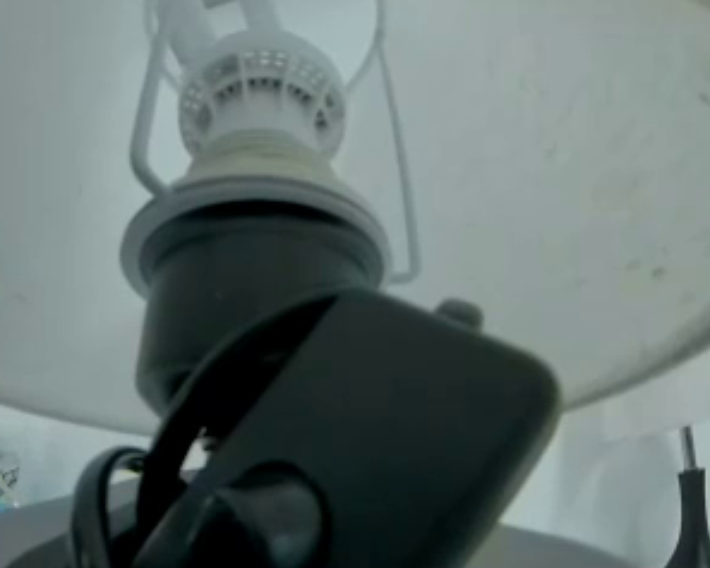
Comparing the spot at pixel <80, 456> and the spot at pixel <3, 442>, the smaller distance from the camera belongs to the spot at pixel <3, 442>.
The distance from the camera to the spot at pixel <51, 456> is 527 millimeters.
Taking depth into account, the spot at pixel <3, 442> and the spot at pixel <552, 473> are 947 millimeters apart.
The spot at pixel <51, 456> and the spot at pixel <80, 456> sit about 64 millimeters from each other.
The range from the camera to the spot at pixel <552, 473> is 527 millimeters.
